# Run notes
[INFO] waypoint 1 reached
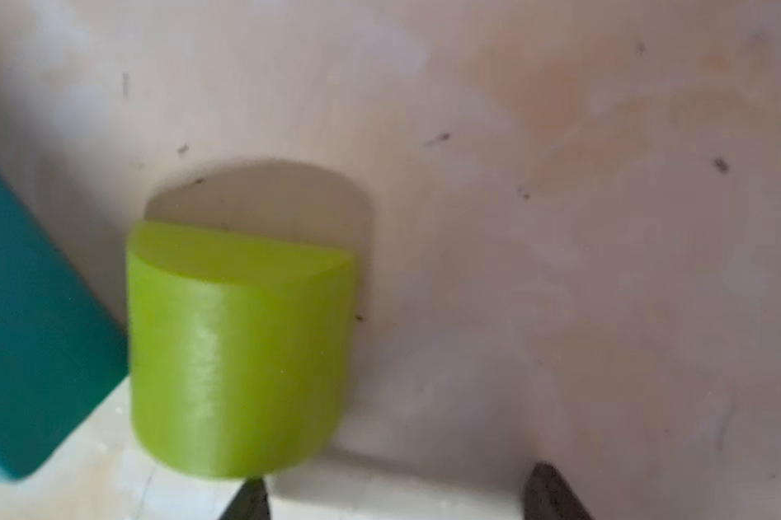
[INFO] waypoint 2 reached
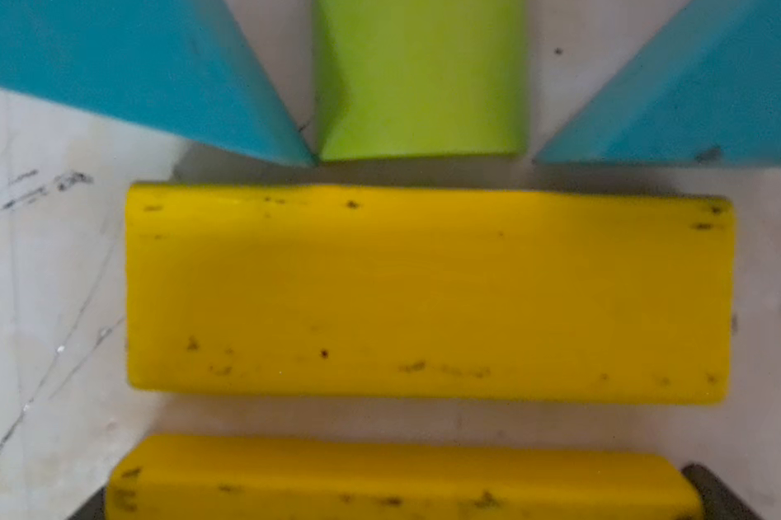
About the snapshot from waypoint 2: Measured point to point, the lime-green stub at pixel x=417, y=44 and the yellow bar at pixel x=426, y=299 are thirty-five millimetres apart.
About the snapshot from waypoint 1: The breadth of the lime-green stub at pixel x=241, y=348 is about thirty-three millimetres.
